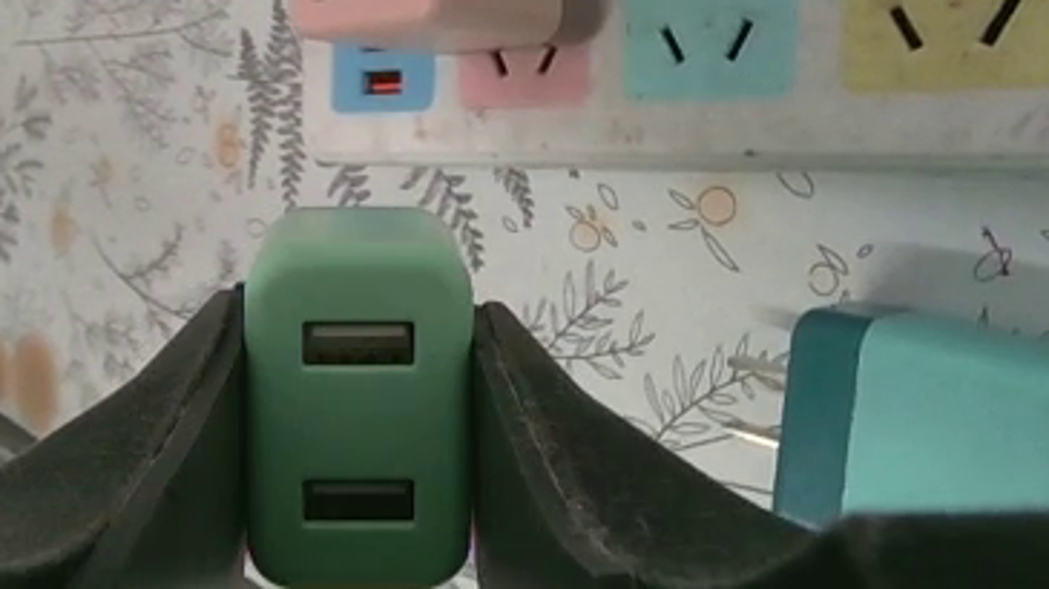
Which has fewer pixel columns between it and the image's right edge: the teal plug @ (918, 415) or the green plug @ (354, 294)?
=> the teal plug
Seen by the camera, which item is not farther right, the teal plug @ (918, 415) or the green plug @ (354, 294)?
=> the green plug
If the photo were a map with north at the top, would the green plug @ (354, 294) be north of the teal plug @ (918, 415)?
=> yes
